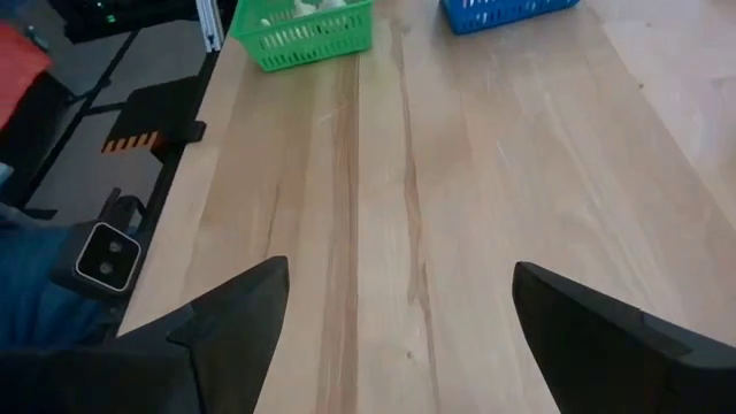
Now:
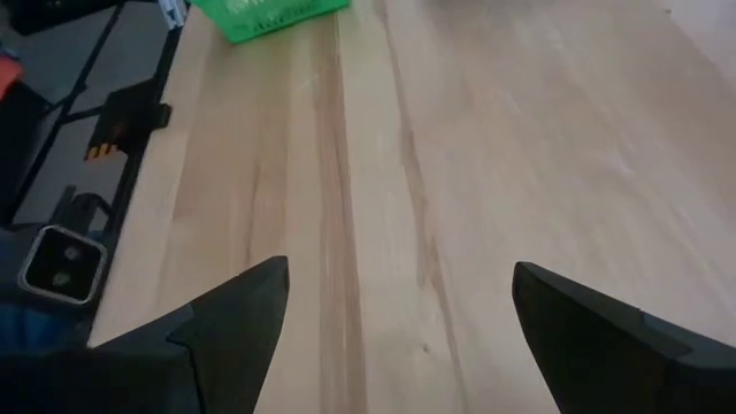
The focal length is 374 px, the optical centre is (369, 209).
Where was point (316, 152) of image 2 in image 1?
[331, 178]
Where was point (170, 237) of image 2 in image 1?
[198, 241]
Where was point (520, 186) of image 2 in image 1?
[502, 226]
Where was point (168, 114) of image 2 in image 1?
[202, 130]
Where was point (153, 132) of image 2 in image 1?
[188, 145]
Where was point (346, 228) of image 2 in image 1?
[352, 247]
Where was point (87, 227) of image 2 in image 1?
[127, 225]
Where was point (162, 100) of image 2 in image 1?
[198, 117]
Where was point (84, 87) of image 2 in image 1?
[108, 83]
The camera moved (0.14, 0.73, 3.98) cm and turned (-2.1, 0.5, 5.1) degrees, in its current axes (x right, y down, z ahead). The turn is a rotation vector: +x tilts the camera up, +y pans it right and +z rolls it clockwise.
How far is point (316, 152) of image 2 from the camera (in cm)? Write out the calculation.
Same point in image 1: (331, 178)
Lens distortion: small
With the camera's turn undone = (331, 178) rotated by (2.1, -0.5, -5.1) degrees = (324, 168)
Parallax in y = 168 - 152 = 16 px
Pixels from centre = 168 - 209 = -41 px
Depth = (focal length * move down - pixels from centre * move ahead) / parallax = (374 * 0.73 - (-41) * 3.98) / 16 = (273.02 - (-163.18)) / 16 = 436.2 / 16 = 27.3 cm
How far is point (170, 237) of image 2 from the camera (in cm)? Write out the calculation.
Same point in image 1: (198, 241)
Lens distortion: small
With the camera's turn undone = (198, 241) rotated by (2.1, -0.5, -5.1) degrees = (198, 243)
Parallax in x = 198 - 170 = 28 px
Pixels from centre = 198 - 369 = -171 px
Depth = (focal length * move right - pixels from centre * move ahead) / parallax = (374 * 0.14 - (-171) * 3.98) / 28 = (52.36 - (-680.58)) / 28 = 732.94 / 28 = 26.2 cm
